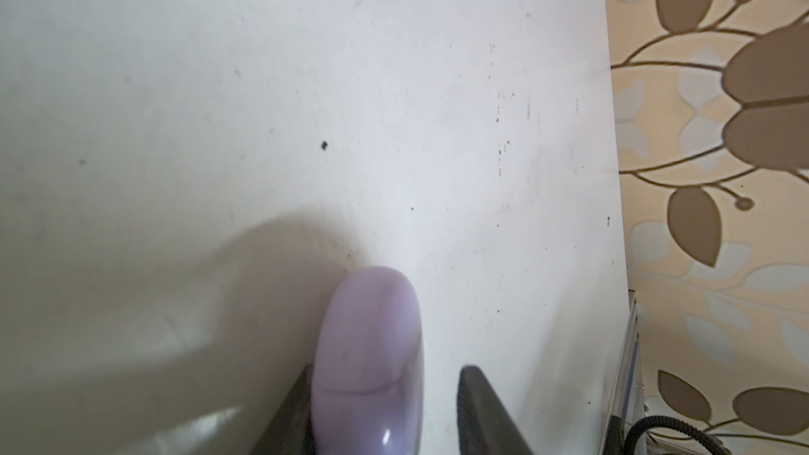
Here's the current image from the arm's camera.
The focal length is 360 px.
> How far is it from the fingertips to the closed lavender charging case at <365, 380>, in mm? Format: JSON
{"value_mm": 24}
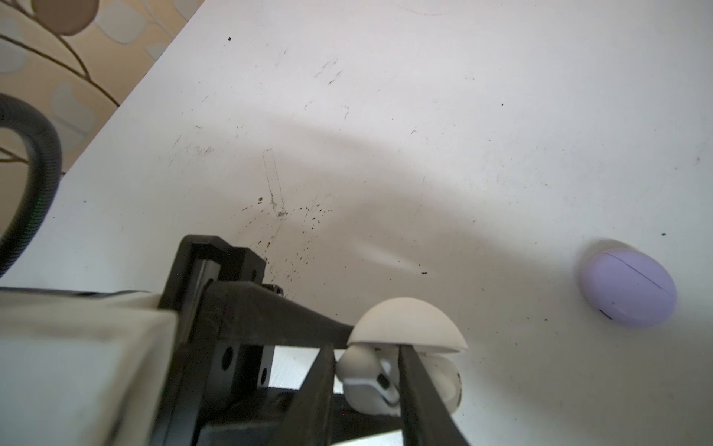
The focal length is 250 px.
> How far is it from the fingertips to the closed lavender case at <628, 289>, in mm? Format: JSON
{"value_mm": 196}
